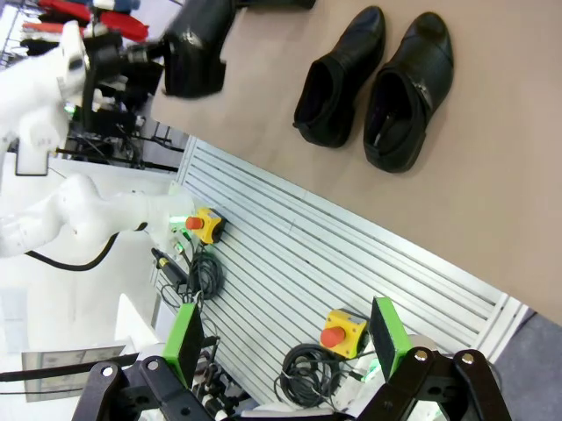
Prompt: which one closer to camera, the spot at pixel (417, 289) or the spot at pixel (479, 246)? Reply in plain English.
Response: Comparing how far the spot at pixel (417, 289) and the spot at pixel (479, 246) are from the camera, the nearer is the spot at pixel (479, 246).

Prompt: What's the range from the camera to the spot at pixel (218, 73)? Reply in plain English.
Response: The spot at pixel (218, 73) sits 48.9 centimetres from the camera.

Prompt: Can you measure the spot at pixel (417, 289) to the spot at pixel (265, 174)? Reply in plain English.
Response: The spot at pixel (417, 289) and the spot at pixel (265, 174) sit about 46.4 centimetres from each other.

